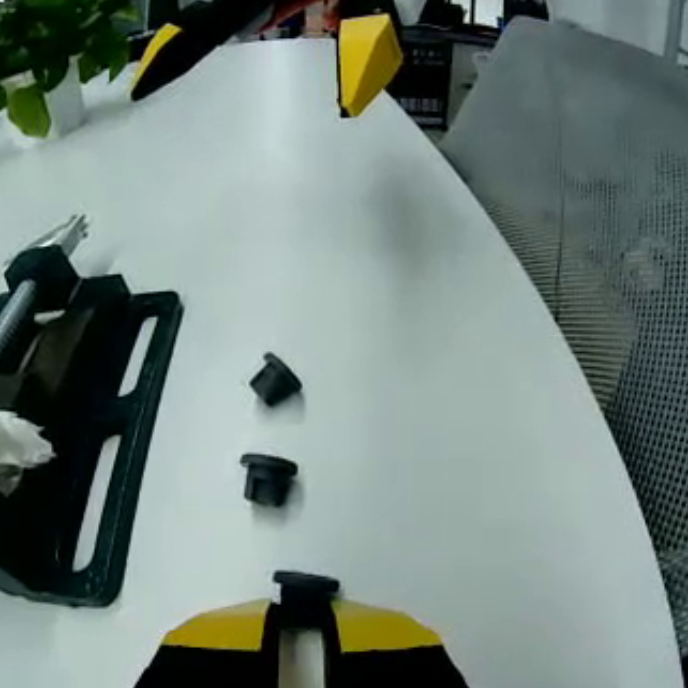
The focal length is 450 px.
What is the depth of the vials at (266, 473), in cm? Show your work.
Physical span ≈ 1.7 cm
Edges: (260, 505), (270, 455)
Span in the image = √((270 - 260)² + (505 - 455)²) = 51 px
Depth = focal length × physical span / span in the image = 450 × 1.7 / 51 = 15.0 cm
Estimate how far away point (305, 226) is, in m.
0.274
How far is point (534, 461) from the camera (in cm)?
15.5
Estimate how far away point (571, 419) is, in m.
0.166
